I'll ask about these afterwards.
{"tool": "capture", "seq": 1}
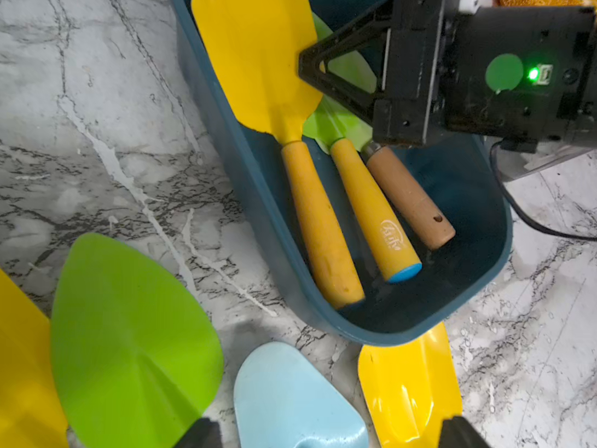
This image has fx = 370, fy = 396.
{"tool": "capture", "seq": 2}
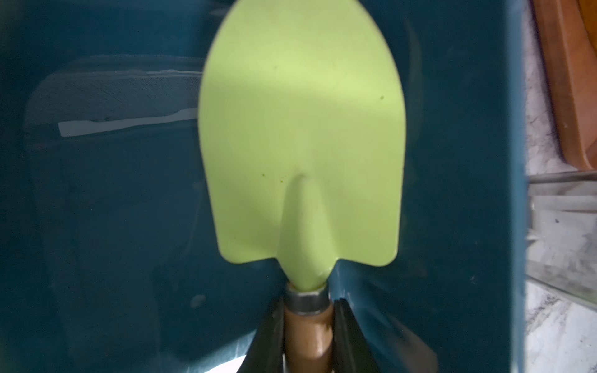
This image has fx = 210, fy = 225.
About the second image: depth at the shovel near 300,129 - 7.0 cm.
